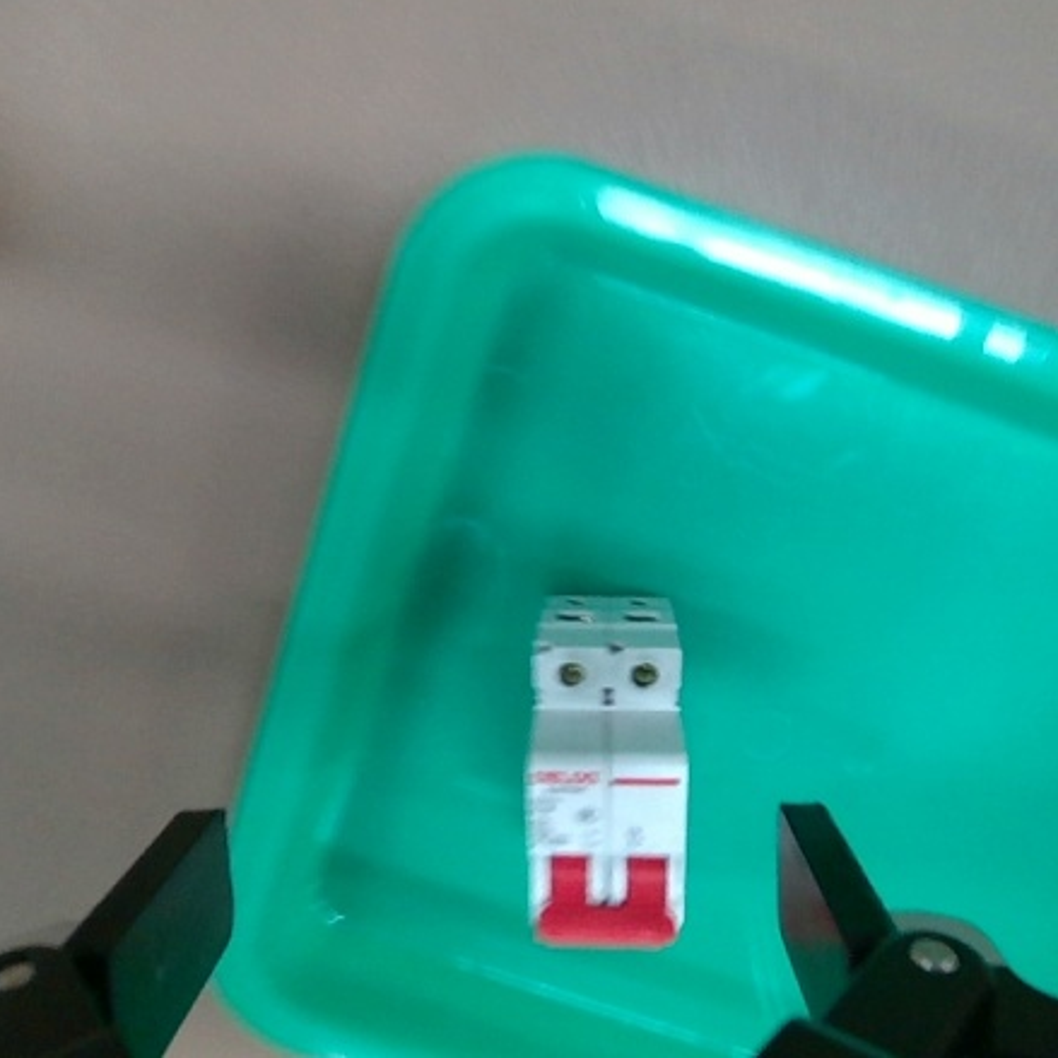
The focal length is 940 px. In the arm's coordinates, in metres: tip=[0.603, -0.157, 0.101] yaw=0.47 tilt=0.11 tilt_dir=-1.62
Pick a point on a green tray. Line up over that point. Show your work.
Green tray: pixel (512, 336)
Spot straight below the gripper: (532, 673)
Gap right in the picture ≈ -0.008 m
Gap up in the picture ≈ 0.079 m
Picture right, in the arm's axes = (cos(yaw), sin(yaw)) = (cos(0.47), sin(0.47)) = (0.892, 0.453)
Picture up, in the arm's axes = (-sin(yaw), cos(yaw)) = (-0.453, 0.892)
Move = gap right × picture right + gap up × picture up = -0.008 × (0.892, 0.453) + 0.079 × (-0.453, 0.892) = (-0.043, 0.067) m
Target = tip + move = (0.603, -0.157) + (-0.043, 0.067) = (0.560, -0.090) m
Distance to move = √((-0.043)² + 0.067²) = 0.080 m
Lined up to begin with (within 0.02 m)? 0.080 ≥ 0.02, so no
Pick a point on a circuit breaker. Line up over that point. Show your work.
Circuit breaker: pixel (603, 772)
Spot straight below the gripper: (532, 673)
Gap right in the picture ≈ 0.017 m
Gap up in the picture ≈ -0.014 m
Picture right, in the arm's axes = (cos(yaw), sin(yaw)) = (cos(0.47), sin(0.47)) = (0.892, 0.453)
Picture up, in the arm's axes = (-sin(yaw), cos(yaw)) = (-0.453, 0.892)
Move = gap right × picture right + gap up × picture up = 0.017 × (0.892, 0.453) + (-0.014) × (-0.453, 0.892) = (0.022, -0.005) m
Target = tip + move = (0.603, -0.157) + (0.022, -0.005) = (0.625, -0.162) m
Distance to move = √(0.022² + (-0.005)²) = 0.023 m
Lined up to begin with (within 0.02 m)? 0.023 ≥ 0.02, so no
